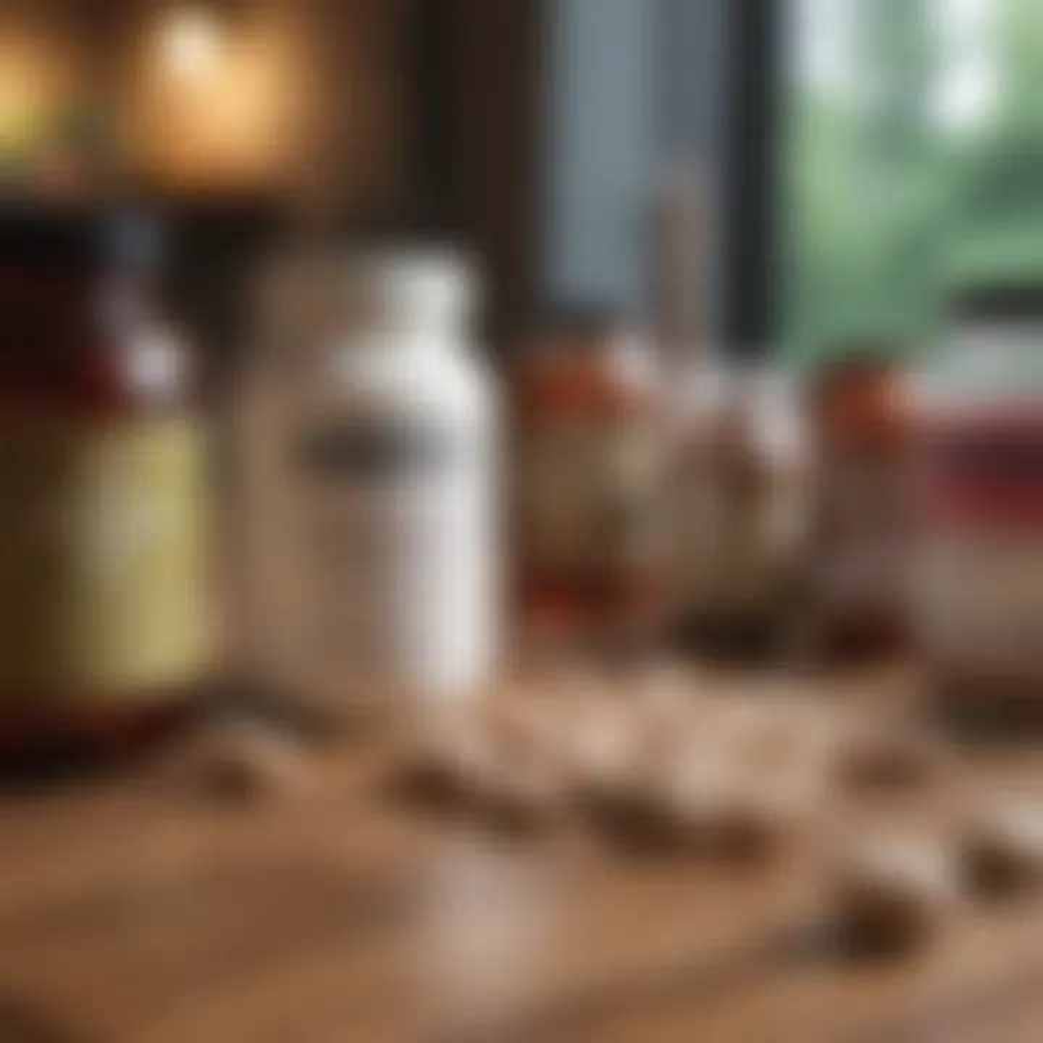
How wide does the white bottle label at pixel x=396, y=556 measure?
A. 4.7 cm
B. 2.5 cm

A

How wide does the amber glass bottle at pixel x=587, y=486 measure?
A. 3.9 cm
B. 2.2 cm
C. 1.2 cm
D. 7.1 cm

A

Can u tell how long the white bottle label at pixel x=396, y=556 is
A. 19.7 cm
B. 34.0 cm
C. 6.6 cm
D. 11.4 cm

C

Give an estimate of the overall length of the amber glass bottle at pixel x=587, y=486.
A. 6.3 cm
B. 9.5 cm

B

